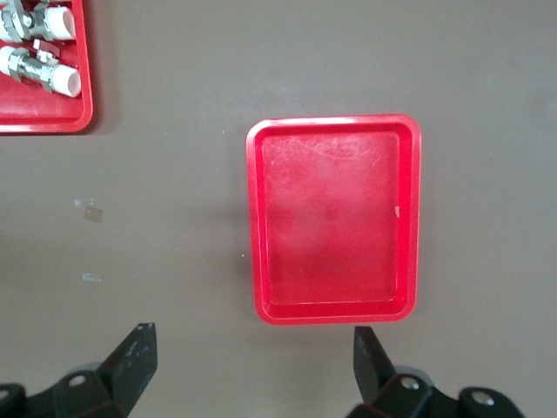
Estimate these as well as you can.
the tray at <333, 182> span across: 0.263 meters.
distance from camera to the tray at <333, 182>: 0.545 meters.
